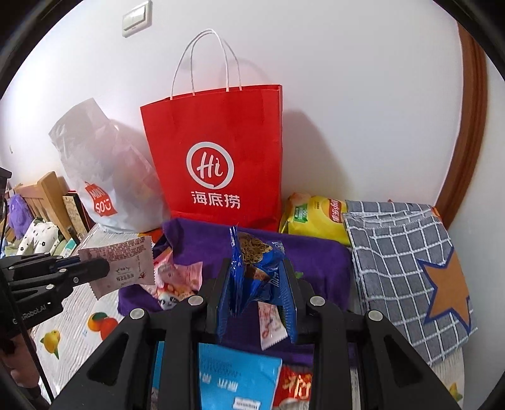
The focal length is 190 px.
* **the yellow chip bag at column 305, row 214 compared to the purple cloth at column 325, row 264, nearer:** The purple cloth
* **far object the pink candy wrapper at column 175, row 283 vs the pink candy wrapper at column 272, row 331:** The pink candy wrapper at column 175, row 283
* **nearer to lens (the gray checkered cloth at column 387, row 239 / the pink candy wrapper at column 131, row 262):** The pink candy wrapper
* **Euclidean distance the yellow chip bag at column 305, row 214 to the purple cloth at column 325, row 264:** 4.1 inches
